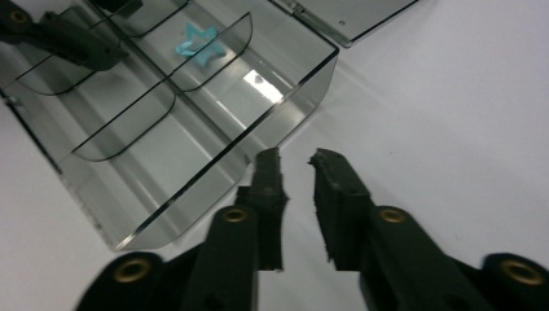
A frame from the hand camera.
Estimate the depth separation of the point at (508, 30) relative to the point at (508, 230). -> 4 centimetres
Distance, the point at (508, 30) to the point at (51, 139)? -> 27 centimetres
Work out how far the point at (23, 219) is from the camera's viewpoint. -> 15 centimetres
